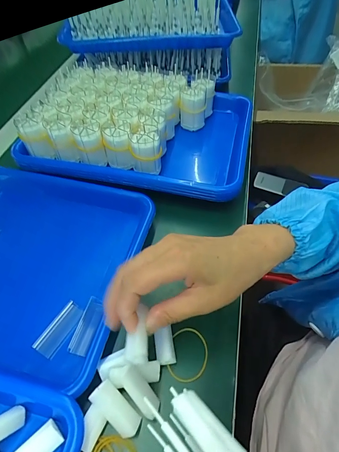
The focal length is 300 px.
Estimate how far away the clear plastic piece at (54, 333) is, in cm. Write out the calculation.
Edge pixels: (78, 307), (39, 353)
True size ≈ 6.1 cm
Size in pixels = √((78 − 39)² + (353 − 307)²) = 60 px
Depth = focal length × true size ÷ size in pixels = 300 × 6.1 ÷ 60 = 30.5 cm
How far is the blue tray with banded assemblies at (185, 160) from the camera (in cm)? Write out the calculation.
Edge pixels: (14, 143), (244, 178)
True size ≈ 35.2 cm
Size in pixels = √((244 − 14)² + (178 − 143)²) = 233 px
Depth = focal length × true size ÷ size in pixels = 300 × 35.2 ÷ 233 = 45.3 cm
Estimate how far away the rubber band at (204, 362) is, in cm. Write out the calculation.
Edge pixels: (187, 327), (187, 383)
True size ≈ 5.4 cm
Size in pixels = 383 − 327 = 56 px
Depth = focal length × true size ÷ size in pixels = 300 × 5.4 ÷ 56 = 28.9 cm
